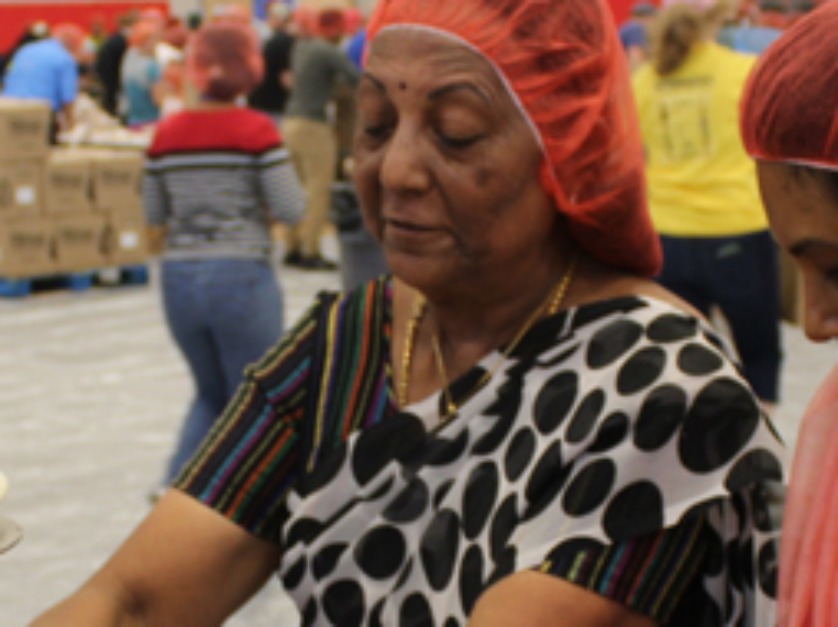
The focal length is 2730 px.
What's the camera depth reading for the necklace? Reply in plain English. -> The camera is 1.72 m from the necklace.
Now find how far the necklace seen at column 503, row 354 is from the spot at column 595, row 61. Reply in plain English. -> About 0.19 m.
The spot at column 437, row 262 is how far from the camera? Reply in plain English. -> It's 1.68 m away.
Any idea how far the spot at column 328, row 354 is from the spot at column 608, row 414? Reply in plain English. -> Around 0.25 m, point to point.
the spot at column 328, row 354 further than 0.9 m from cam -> yes
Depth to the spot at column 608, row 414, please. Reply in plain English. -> 1.64 m, roughly.
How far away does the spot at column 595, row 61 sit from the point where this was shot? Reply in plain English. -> Close to 1.69 m.
